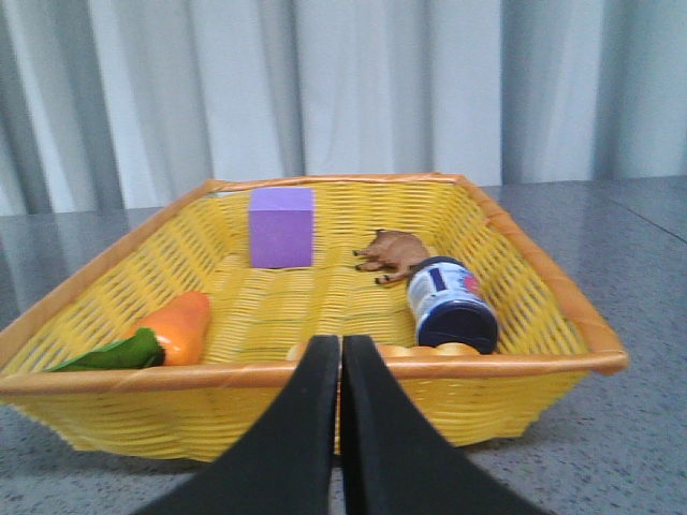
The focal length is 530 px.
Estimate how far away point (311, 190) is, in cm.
52.4
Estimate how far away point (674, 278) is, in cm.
44.8
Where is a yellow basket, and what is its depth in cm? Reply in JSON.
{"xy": [161, 412], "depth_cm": 23.4}
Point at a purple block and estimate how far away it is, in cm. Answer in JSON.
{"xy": [280, 211], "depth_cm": 47.5}
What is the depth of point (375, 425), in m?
0.077
